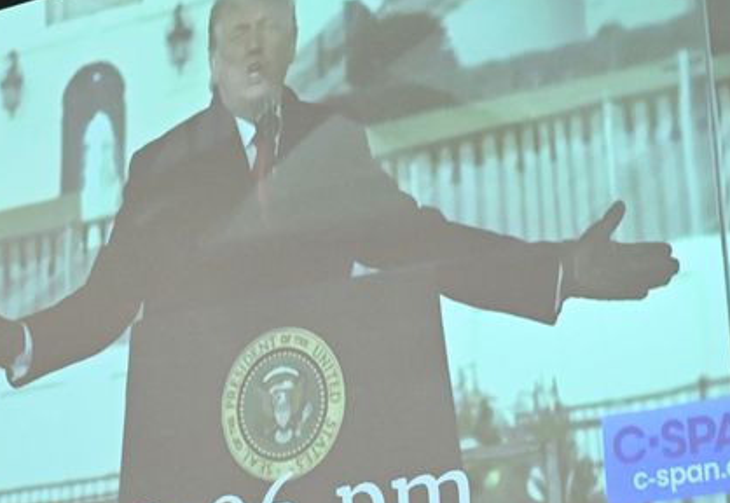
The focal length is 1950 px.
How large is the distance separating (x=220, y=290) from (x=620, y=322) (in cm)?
185

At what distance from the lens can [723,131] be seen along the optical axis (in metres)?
7.72

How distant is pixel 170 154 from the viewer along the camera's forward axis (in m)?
8.92

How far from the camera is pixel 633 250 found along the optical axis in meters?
7.72

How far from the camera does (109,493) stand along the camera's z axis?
8547mm

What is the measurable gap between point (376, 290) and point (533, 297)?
0.70 metres

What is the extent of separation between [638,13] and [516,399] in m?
1.65

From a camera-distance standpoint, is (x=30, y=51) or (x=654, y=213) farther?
(x=30, y=51)

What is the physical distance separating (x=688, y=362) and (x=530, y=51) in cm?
157

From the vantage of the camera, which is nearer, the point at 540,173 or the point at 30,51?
the point at 540,173

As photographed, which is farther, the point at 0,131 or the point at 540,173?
the point at 0,131

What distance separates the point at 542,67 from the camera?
8.21 m

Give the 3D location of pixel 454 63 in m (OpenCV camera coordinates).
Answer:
(0.38, -0.79, 8.40)

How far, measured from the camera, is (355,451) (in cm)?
798

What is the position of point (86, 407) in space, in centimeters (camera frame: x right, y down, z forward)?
(-125, 70, 872)

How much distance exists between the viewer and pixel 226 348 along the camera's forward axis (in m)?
8.45

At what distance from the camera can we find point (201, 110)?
29.3 ft

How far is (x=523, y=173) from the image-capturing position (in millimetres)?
8039

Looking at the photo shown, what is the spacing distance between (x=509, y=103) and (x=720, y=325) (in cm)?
137

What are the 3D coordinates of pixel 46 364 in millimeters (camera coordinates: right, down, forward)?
(-1464, 515, 8906)

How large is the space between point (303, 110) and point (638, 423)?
7.11ft
